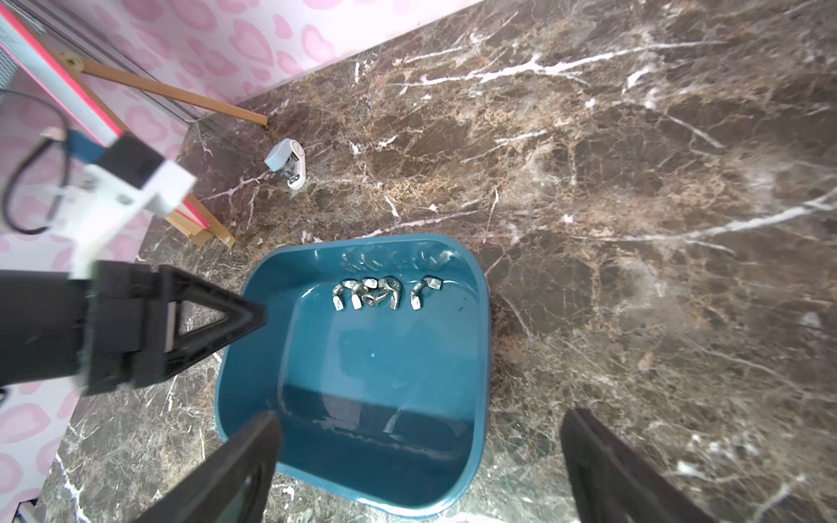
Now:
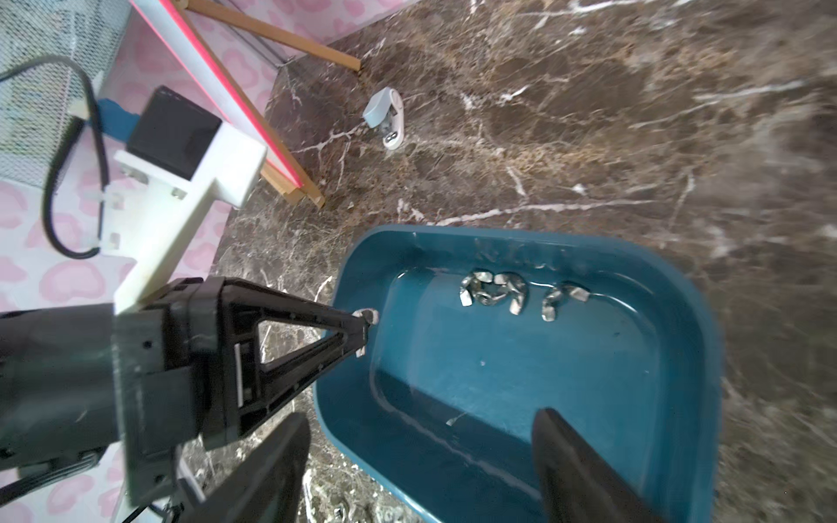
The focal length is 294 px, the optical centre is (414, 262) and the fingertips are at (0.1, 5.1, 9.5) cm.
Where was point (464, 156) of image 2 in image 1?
[354, 190]
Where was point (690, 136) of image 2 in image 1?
[494, 166]
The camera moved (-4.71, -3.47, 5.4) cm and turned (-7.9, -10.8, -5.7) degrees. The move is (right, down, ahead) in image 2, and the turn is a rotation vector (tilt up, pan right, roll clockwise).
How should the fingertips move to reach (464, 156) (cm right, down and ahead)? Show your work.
In image 1: (354, 190)
Lens distortion: small
With the camera's turn undone = (354, 190) rotated by (7.9, 10.8, 5.7) degrees = (418, 144)
Parallax in x = 418 - 464 = -46 px
Pixels from centre = 418 - 414 = 4 px
Depth = (focal length · move right - pixels from centre · move ahead) / parallax = (294 · (-4.71) - 4 · 5.4) / (-46) = (-1384.74 - 21.6) / (-46) = -1406.34 / (-46) = 30.6 cm
Right of the camera ≈ 5.2 cm
Down from the camera ≈ -10.4 cm
Offset = (right, down, depth) - fingertips = (5.2, -10.4, 30.6) - (0.1, 5.1, 9.5) = (5.1, -15.5, 21.1) cm
Between the fingers? no
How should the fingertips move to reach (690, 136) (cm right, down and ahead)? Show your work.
In image 1: (494, 166)
Lens distortion: small
With the camera's turn undone = (494, 166) rotated by (7.9, 10.8, 5.7) degrees = (577, 122)
Parallax in x = 577 - 690 = -113 px
Pixels from centre = 577 - 414 = 163 px
Depth = (focal length · move right - pixels from centre · move ahead) / parallax = (294 · (-4.71) - 163 · 5.4) / (-113) = (-1384.74 - 880.2) / (-113) = -2264.94 / (-113) = 20.0 cm
Right of the camera ≈ 18.9 cm
Down from the camera ≈ -8.0 cm
Offset = (right, down, depth) - fingertips = (18.9, -8.0, 20.0) - (0.1, 5.1, 9.5) = (18.8, -13.1, 10.5) cm
Between the fingers? no
